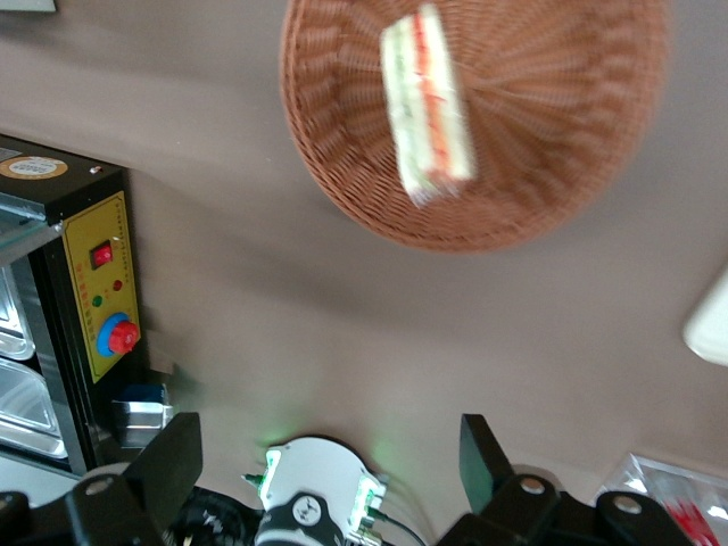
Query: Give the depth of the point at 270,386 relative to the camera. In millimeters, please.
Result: Maybe 653 millimeters.
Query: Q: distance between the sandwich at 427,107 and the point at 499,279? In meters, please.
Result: 0.231 meters or so.
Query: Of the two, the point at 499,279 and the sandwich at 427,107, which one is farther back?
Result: The point at 499,279 is deeper.
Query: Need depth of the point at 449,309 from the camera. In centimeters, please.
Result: 52.4 centimeters or so.
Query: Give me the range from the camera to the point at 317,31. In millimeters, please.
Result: It's roughly 369 millimeters from the lens.
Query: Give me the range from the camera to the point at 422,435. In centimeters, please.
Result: The camera is 64.2 centimeters from the point at 422,435.
